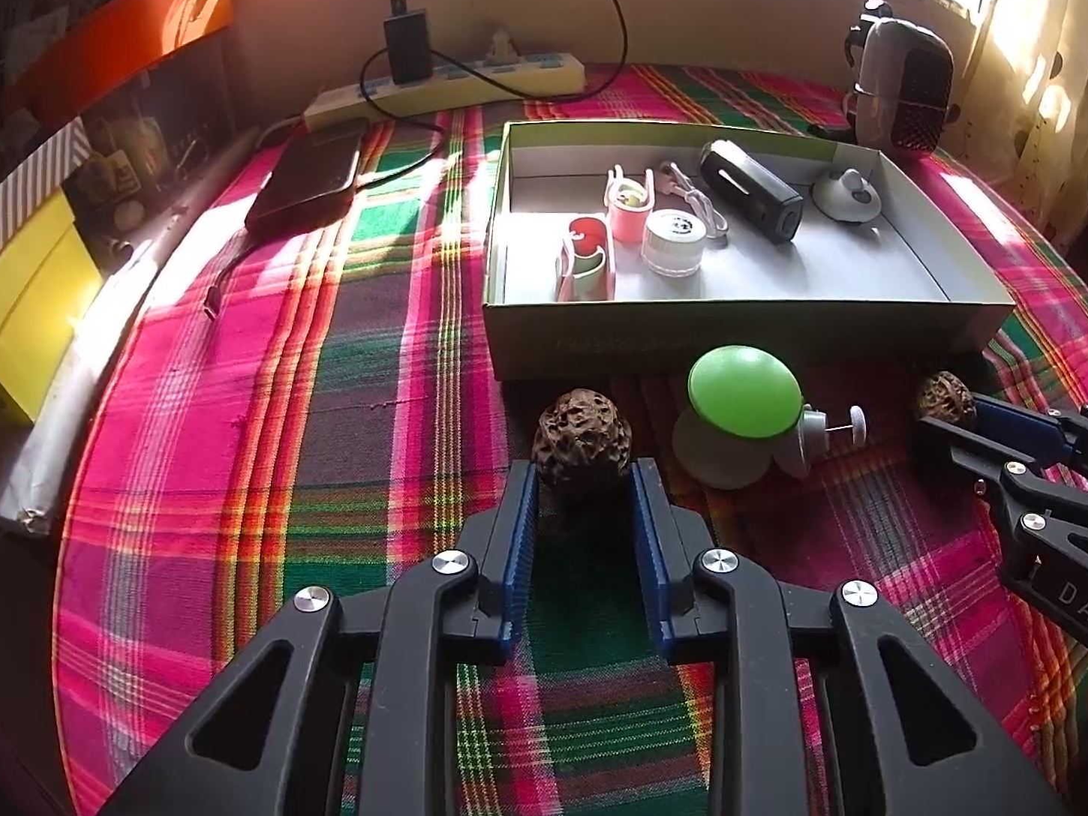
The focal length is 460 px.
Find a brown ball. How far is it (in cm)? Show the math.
Pixel: (583, 436)
Endpoints: (581, 388), (581, 497)
Apparent size = 497 - 388 = 109 px
Physical size ≈ 2.9 cm
Depth = focal length * physical size / apparent size = 460 * 2.9 / 109 = 12.2 cm
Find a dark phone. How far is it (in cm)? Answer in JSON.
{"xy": [308, 192], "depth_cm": 23.0}
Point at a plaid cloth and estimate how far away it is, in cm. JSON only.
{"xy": [325, 433], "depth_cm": 14.5}
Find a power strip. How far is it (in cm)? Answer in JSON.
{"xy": [554, 73], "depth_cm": 34.9}
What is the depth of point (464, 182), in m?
0.252
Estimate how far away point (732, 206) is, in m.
0.235
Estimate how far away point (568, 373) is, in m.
0.157
